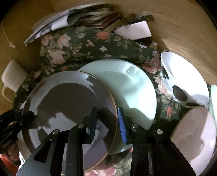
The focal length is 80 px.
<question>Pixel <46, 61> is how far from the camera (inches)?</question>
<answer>7.9</answer>
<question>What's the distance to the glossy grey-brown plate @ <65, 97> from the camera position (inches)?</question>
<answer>5.7</answer>
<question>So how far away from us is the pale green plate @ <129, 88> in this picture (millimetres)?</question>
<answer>150</answer>
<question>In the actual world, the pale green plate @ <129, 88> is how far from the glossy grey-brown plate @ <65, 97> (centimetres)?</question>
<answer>12.0</answer>
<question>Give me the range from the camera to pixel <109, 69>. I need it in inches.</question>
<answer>6.6</answer>
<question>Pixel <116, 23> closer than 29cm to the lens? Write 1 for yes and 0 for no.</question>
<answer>1</answer>
